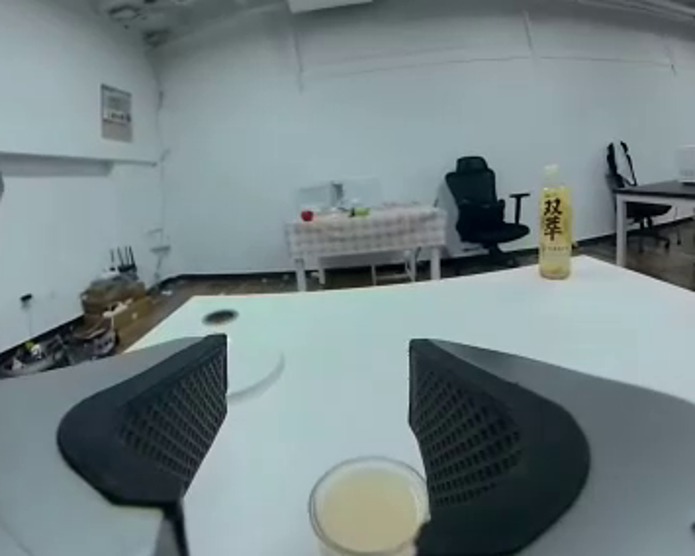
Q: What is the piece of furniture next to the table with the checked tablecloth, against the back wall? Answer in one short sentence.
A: A black office chair is next to the table with the checked tablecloth.
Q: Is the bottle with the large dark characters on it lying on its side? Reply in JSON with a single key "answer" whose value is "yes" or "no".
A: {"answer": "no"}
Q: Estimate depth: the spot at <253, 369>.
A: About 0.36 m
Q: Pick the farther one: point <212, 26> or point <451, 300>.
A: Point <212, 26>
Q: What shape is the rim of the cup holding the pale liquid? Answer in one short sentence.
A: The rim of the cup is round.
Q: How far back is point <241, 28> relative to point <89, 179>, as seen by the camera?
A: About 0.35 m
